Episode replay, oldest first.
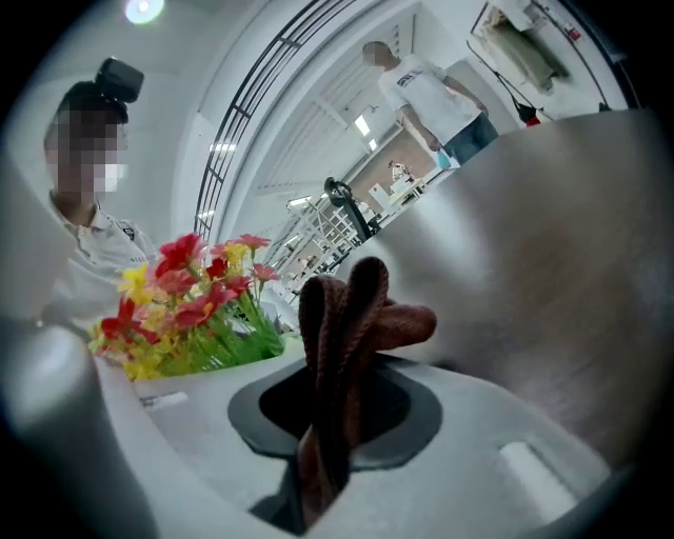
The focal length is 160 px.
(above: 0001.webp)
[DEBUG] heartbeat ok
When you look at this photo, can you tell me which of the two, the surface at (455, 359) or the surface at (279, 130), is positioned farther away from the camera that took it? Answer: The surface at (279, 130)
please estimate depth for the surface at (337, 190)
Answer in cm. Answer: 91.3 cm
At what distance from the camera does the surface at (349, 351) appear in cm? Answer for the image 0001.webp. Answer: 8.0 cm
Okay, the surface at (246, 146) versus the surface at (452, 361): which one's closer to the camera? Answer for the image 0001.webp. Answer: The surface at (452, 361)
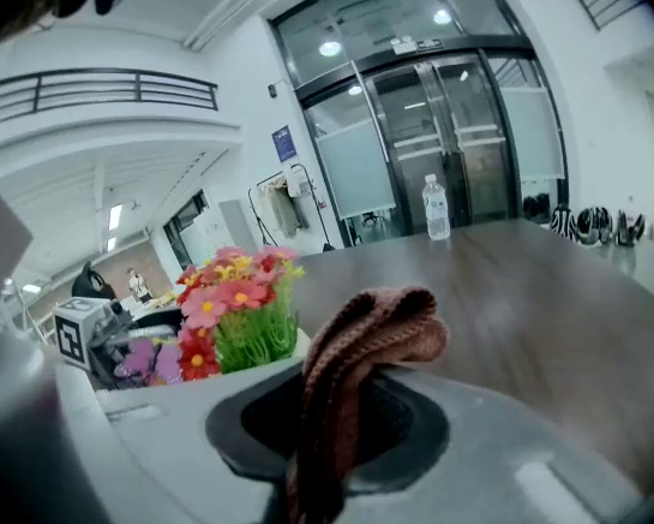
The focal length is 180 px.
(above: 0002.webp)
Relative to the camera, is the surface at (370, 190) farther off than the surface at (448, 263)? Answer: Yes
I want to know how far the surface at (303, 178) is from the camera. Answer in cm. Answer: 223.8 cm
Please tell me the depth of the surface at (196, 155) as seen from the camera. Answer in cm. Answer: 251.6 cm
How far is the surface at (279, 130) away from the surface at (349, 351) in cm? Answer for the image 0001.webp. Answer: 252.3 cm
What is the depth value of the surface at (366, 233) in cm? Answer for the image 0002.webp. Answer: 272.6 cm
